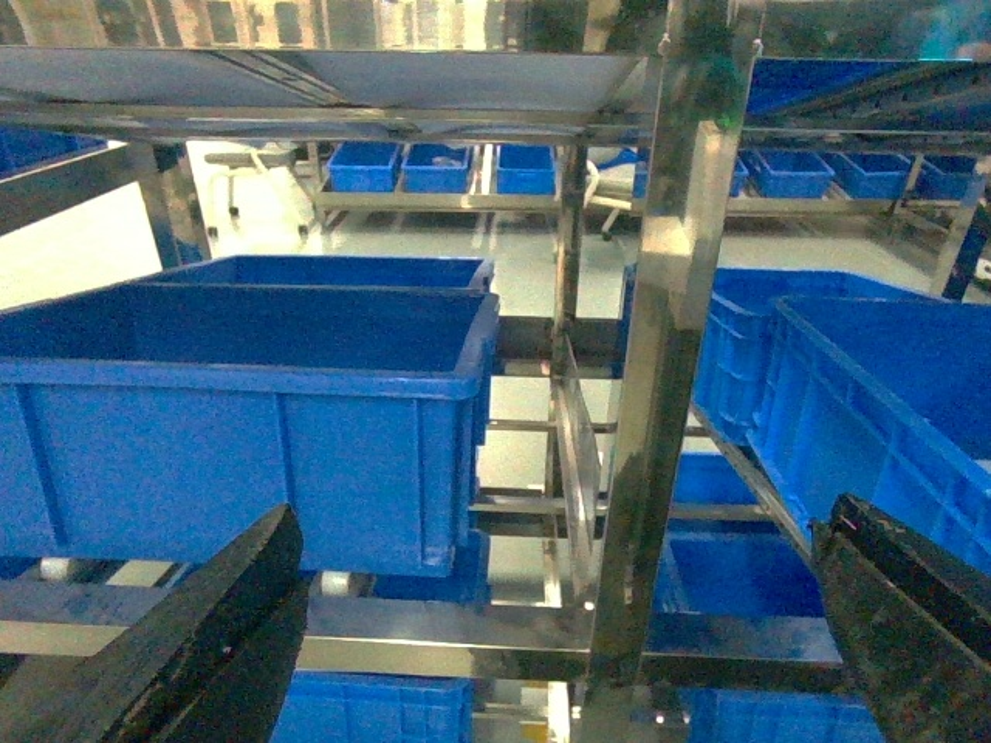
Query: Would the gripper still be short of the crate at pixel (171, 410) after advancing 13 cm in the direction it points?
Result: Yes
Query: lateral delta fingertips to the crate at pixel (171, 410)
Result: 24.9 cm to the left
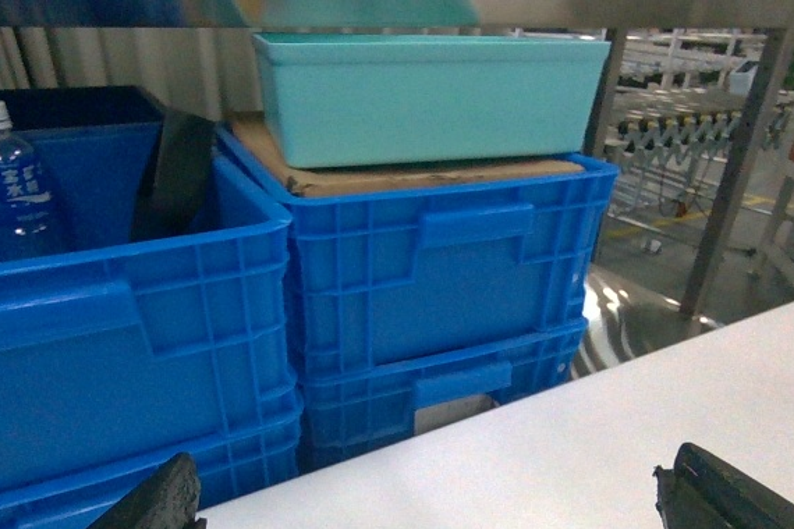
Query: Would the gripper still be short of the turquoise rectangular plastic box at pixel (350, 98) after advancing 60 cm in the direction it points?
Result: No
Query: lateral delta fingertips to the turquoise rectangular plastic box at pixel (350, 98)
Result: 3.5 cm to the left
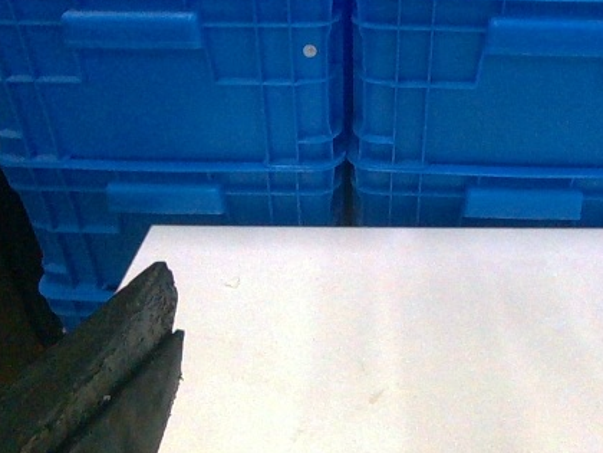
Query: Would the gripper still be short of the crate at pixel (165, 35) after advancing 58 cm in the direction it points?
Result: No
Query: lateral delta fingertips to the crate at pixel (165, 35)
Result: 15.5 cm to the left
